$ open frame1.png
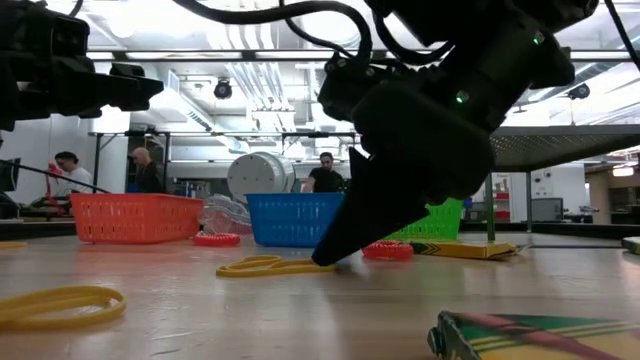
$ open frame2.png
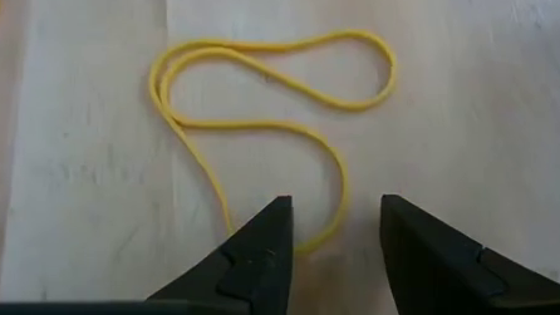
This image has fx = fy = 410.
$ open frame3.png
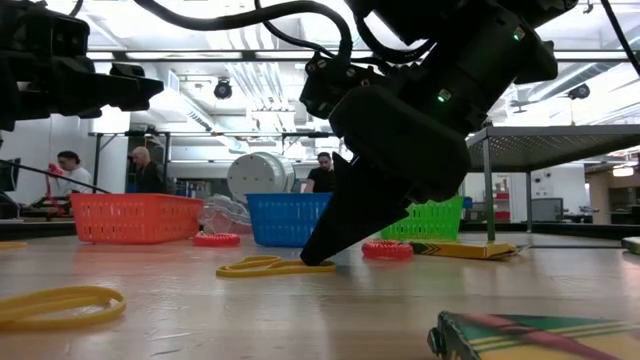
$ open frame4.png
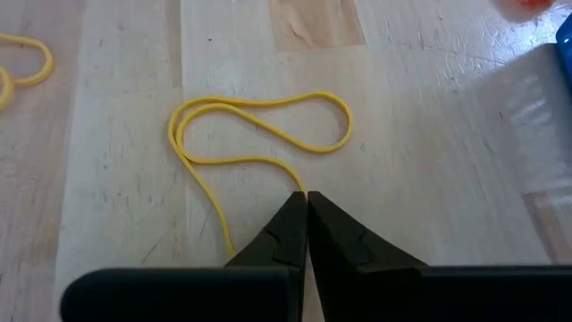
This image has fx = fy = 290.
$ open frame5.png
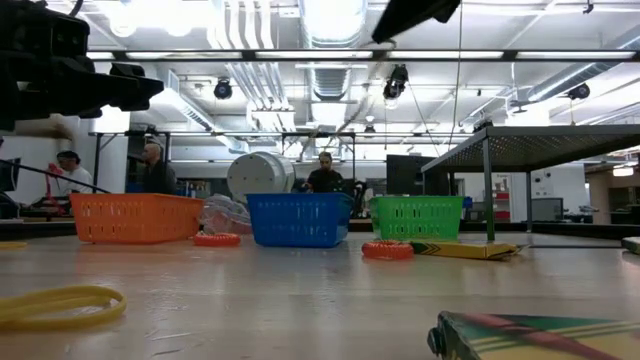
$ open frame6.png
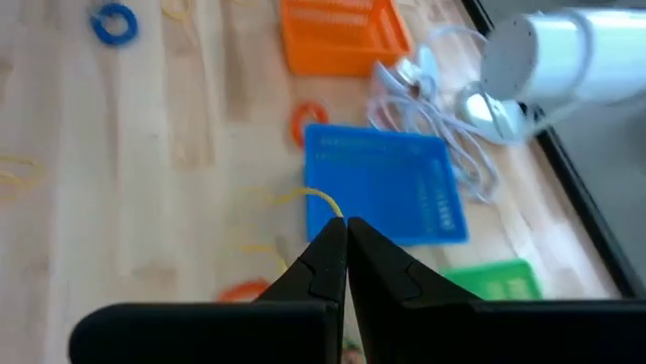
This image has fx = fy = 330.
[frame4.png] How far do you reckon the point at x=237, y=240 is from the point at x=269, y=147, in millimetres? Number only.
36

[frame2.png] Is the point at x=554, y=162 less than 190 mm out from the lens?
Yes.

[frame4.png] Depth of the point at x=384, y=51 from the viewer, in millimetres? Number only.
126

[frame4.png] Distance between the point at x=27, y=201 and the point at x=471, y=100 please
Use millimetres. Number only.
172

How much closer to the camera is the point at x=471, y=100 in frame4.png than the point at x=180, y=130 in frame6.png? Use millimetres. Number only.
214

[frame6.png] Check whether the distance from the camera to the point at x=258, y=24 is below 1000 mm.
Yes.

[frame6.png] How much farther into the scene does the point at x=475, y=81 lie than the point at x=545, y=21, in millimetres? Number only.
142

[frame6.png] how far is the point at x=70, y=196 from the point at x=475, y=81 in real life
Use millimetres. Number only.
502

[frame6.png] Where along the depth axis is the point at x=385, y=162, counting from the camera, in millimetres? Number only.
369

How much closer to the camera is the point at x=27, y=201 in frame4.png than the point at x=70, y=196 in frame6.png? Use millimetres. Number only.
179

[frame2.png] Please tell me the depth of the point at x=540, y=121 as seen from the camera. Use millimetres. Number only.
113

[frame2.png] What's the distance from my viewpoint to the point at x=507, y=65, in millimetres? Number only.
120

